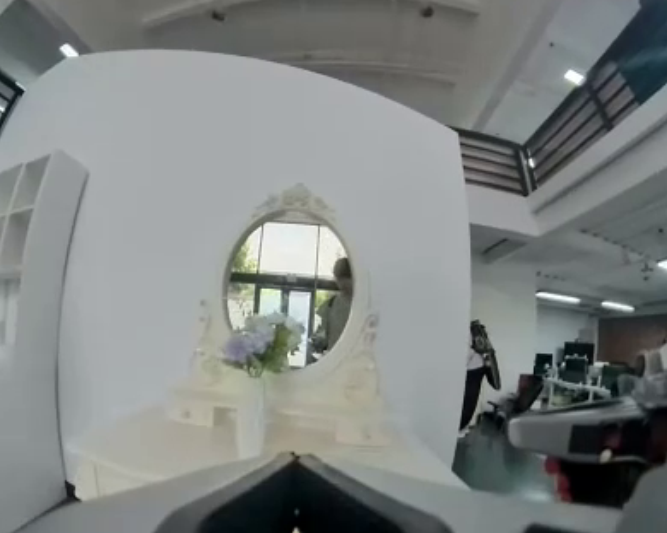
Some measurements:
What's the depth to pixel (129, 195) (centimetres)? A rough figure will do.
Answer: 102
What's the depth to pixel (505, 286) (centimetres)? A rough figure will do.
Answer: 392
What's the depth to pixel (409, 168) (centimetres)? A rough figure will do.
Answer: 107
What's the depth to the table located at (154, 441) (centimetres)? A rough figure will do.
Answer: 46
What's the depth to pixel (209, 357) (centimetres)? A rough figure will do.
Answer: 78
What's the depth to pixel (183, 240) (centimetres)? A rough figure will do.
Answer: 96
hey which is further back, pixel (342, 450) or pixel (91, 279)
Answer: pixel (91, 279)
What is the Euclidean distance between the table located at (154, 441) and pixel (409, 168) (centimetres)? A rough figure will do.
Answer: 130
